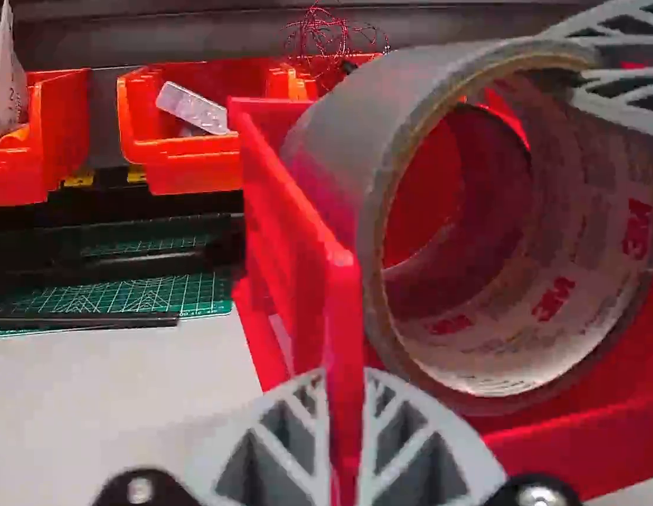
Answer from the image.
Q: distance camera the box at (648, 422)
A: 150 mm
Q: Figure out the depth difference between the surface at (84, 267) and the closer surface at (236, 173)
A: 88 mm
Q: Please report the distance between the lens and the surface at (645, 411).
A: 148 mm
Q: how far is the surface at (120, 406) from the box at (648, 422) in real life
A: 234 mm
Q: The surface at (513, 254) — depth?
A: 176 mm
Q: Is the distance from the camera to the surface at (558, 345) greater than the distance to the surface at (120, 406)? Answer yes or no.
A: No
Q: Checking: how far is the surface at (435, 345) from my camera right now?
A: 158 mm
